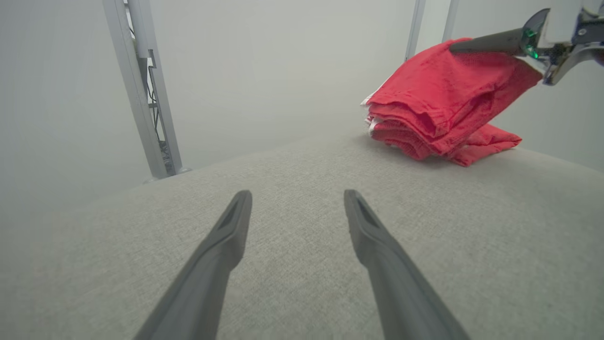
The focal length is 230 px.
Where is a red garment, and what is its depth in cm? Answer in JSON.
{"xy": [447, 91], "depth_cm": 31.4}
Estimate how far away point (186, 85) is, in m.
0.508
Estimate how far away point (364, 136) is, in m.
0.422
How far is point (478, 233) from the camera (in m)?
0.188
